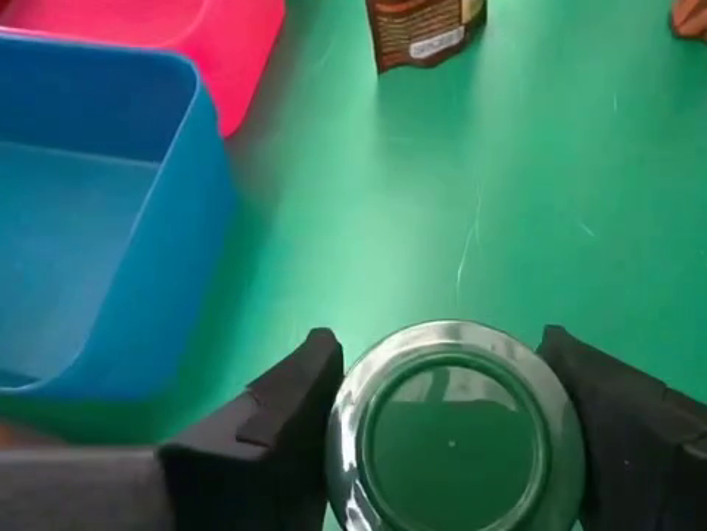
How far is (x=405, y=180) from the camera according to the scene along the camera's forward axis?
0.208 m

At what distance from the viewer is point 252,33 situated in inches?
8.96

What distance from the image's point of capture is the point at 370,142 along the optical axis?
0.711 ft

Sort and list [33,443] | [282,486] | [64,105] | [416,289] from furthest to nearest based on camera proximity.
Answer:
1. [64,105]
2. [416,289]
3. [33,443]
4. [282,486]

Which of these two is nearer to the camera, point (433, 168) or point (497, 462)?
point (497, 462)

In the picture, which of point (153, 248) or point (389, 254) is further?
point (389, 254)

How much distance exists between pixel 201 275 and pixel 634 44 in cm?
22.8

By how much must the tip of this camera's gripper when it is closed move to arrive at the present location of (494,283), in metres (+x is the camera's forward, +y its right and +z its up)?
(0.078, 0.037, 0.013)

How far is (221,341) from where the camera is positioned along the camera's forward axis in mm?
190

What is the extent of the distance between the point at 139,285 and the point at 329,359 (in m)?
0.092

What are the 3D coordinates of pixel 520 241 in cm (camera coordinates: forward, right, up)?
(19.2, 6.9, 1.0)

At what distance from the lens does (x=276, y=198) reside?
0.211m

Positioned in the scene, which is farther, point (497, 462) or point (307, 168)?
point (307, 168)

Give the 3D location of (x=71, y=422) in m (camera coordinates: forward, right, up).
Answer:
(0.184, -0.104, -0.058)

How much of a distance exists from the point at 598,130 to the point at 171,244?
0.607 ft

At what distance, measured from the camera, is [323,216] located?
0.205 meters

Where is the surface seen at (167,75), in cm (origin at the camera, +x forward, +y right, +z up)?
(17.9, -6.7, 6.9)

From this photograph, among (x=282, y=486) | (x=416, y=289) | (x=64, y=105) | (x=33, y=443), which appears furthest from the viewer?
(x=64, y=105)

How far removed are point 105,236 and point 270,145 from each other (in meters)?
0.080

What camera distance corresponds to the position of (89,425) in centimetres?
18.3

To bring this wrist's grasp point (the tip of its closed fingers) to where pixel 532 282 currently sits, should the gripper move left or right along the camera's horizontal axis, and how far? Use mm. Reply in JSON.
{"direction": "right", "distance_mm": 52}

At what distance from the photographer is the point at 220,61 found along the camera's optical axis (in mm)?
208

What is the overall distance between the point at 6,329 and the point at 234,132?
0.403 feet

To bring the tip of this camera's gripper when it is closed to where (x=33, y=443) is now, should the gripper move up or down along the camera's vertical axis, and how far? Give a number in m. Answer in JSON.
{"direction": "down", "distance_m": 0.032}

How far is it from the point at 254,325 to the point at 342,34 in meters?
0.152

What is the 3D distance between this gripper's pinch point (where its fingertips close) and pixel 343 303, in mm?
85

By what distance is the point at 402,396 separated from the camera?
0.228 ft
